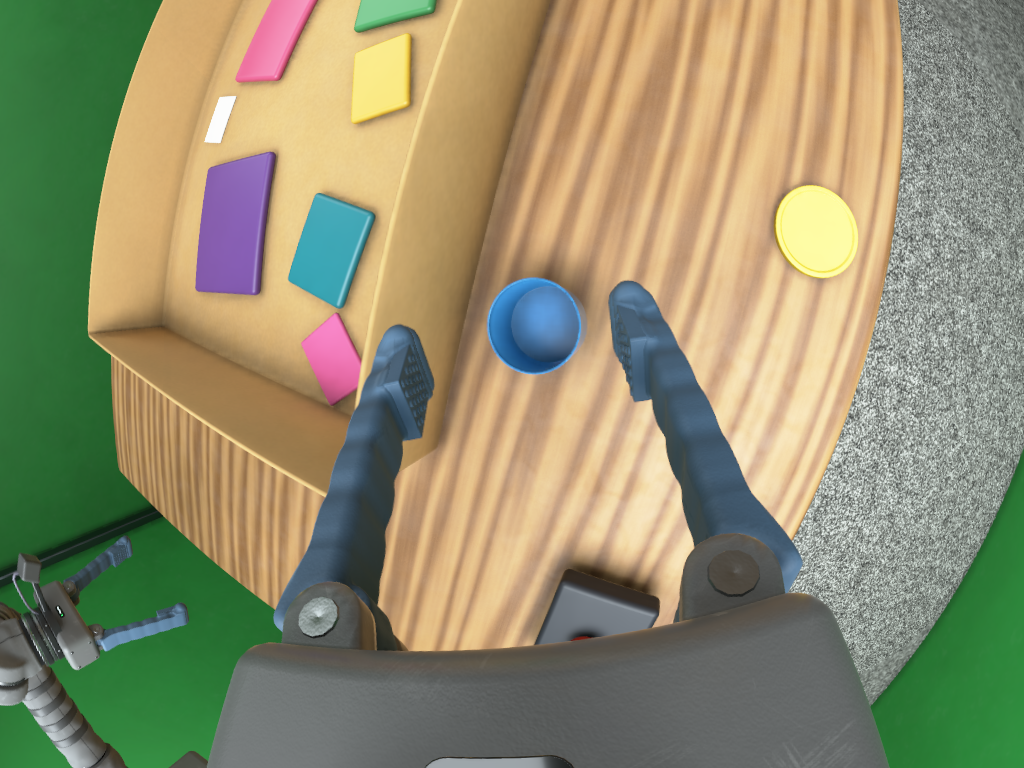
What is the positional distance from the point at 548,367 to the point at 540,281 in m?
0.083

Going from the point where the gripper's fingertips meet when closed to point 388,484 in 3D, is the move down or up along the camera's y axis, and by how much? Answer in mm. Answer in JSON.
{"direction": "down", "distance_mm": 47}

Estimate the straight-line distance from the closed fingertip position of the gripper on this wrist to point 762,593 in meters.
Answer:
0.134

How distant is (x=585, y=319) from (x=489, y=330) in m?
0.097

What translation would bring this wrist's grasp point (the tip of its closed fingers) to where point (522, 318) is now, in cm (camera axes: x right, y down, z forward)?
(0.9, -5.2, 29.5)

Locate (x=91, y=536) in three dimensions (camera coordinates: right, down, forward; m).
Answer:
(-2.280, 0.827, 1.534)

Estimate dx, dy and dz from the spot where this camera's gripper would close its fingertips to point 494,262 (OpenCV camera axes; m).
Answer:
(-0.021, -0.115, 0.296)

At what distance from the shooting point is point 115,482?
174.3 centimetres

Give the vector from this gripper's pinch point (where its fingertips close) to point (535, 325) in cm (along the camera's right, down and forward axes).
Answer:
(2.3, -4.4, 29.2)

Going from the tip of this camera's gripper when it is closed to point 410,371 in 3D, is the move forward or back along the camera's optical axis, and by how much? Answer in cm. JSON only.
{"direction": "back", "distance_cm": 1.9}

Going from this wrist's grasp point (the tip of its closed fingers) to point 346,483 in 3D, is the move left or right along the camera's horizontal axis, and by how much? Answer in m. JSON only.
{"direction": "left", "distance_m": 0.045}

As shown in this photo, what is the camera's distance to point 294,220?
543 millimetres

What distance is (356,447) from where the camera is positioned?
0.394 feet

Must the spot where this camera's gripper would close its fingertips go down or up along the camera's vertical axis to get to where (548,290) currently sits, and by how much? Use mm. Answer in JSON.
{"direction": "up", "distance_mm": 80}

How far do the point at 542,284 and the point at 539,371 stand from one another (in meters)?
0.090

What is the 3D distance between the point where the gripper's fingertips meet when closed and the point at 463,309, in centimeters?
31.0

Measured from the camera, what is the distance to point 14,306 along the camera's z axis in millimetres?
1011

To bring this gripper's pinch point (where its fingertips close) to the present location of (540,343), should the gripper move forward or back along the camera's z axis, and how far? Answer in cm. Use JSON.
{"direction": "forward", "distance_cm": 29.3}

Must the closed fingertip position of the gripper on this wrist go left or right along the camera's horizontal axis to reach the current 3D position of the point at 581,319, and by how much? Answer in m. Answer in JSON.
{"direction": "right", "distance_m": 0.061}

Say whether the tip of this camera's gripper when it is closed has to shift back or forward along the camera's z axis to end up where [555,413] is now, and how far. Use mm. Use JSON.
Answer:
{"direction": "forward", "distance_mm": 302}
